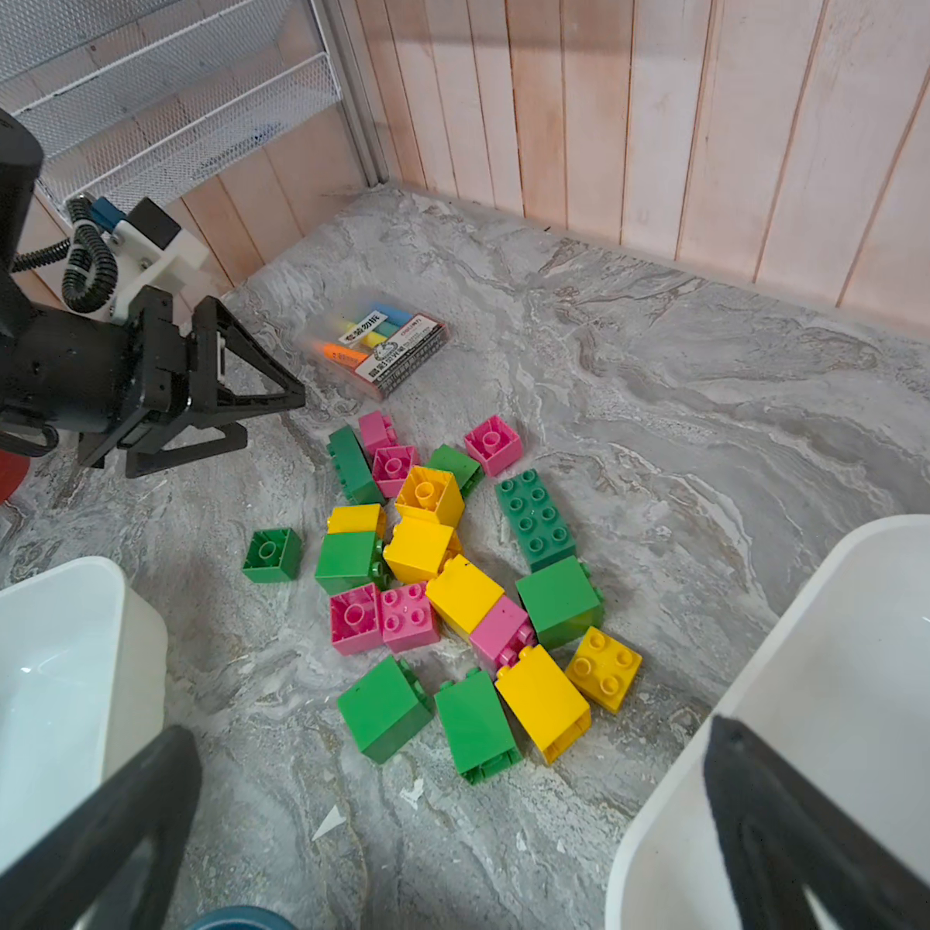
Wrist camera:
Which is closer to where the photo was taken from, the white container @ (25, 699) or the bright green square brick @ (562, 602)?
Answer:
bright green square brick
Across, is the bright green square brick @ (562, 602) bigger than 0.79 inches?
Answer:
Yes
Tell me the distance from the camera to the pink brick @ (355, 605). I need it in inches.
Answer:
13.2
